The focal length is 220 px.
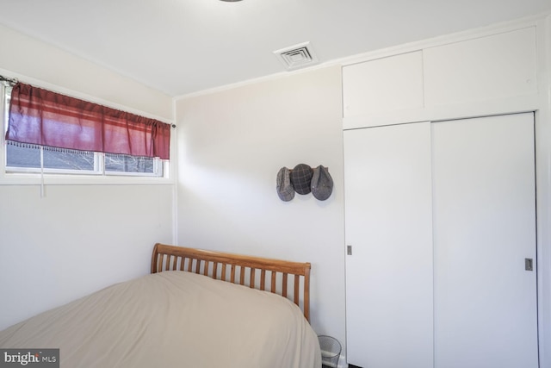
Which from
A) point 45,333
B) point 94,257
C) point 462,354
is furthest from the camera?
point 94,257

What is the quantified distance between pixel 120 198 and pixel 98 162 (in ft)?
1.20

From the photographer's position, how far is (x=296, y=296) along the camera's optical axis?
1.73 m

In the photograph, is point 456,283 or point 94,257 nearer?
point 456,283

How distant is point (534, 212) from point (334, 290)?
4.66 ft

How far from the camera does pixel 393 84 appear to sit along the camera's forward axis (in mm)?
1680

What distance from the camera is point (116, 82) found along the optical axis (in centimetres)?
202

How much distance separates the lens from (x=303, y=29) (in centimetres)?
147

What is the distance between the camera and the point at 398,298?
5.40 ft

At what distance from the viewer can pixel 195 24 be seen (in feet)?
4.64

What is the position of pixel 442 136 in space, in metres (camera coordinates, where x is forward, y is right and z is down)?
(1.58, 1.21, -0.34)

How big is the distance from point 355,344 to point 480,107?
197 cm

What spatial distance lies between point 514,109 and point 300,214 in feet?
5.26

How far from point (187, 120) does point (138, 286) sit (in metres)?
1.75

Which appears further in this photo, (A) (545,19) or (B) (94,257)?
(B) (94,257)

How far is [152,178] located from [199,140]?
64 cm

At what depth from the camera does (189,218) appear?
2457 mm

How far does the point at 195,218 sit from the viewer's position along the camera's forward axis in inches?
95.2

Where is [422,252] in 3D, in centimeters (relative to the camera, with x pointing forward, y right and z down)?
(159, 107, 50)

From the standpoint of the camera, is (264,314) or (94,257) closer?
(264,314)

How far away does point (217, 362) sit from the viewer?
107 cm

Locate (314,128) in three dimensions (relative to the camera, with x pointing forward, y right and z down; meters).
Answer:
(1.91, 0.35, -0.49)

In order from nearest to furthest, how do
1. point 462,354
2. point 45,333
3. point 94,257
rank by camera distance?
point 45,333
point 462,354
point 94,257
